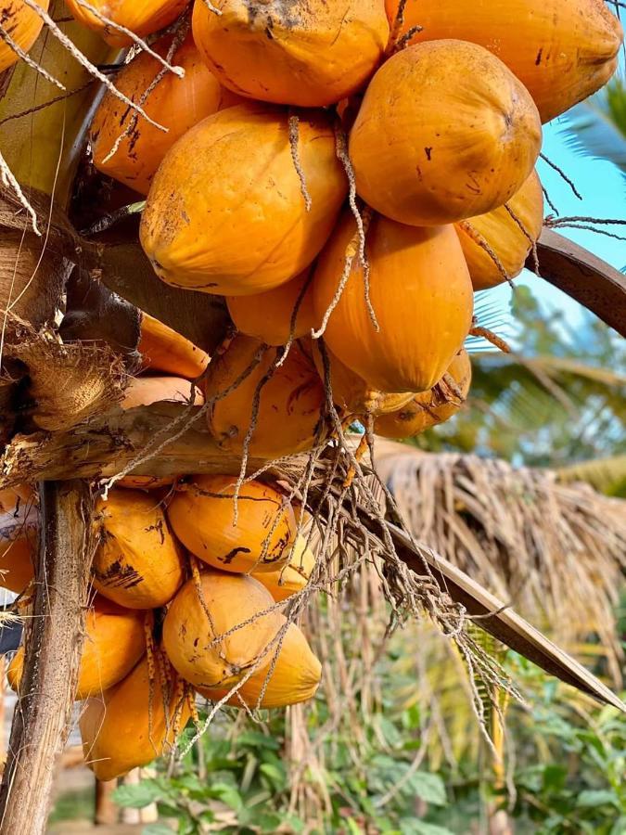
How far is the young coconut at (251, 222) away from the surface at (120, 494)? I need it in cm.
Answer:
43.2
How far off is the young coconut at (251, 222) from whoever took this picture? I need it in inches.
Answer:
43.2
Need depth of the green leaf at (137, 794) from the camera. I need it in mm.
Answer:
2313
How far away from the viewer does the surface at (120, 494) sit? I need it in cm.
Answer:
141.5
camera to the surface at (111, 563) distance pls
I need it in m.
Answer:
1.387
